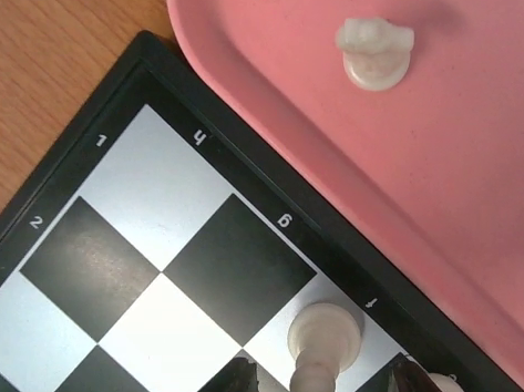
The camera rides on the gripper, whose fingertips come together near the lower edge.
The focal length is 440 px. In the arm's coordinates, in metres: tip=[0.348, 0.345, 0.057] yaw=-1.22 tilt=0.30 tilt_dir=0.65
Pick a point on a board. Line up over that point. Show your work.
Board: at (160, 253)
Where the gripper would land: (326, 384)
Gap right in the picture ≈ -0.049 m
Gap up in the picture ≈ 0.022 m
Picture right, in the arm's axes = (cos(yaw), sin(yaw)) = (cos(-1.22), sin(-1.22)) = (0.344, -0.939)
Picture up, in the arm's axes = (-sin(yaw), cos(yaw)) = (0.939, 0.344)
Move = gap right × picture right + gap up × picture up = -0.049 × (0.344, -0.939) + 0.022 × (0.939, 0.344) = (0.004, 0.054) m
Goal = tip + move = (0.348, 0.345) + (0.004, 0.054) = (0.352, 0.399) m
Distance to move = √(0.004² + 0.054²) = 0.054 m
Already lined up (within 0.02 m)? 0.054 ≥ 0.02, so no
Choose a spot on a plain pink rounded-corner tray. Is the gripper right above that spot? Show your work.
Plain pink rounded-corner tray: at (510, 175)
Where the gripper would land: (326, 384)
Gap right in the picture ≈ 0.048 m
Gap up in the picture ≈ 0.045 m
Picture right, in the arm's axes = (cos(yaw), sin(yaw)) = (cos(-1.22), sin(-1.22)) = (0.344, -0.939)
Picture up, in the arm's axes = (-sin(yaw), cos(yaw)) = (0.939, 0.344)
Move = gap right × picture right + gap up × picture up = 0.048 × (0.344, -0.939) + 0.045 × (0.939, 0.344) = (0.059, -0.030) m
Goal = tip + move = (0.348, 0.345) + (0.059, -0.030) = (0.407, 0.315) m
Distance to move = √(0.059² + (-0.030)²) = 0.066 m
Lined up (within 0.02 m)? 0.066 ≥ 0.02, so no
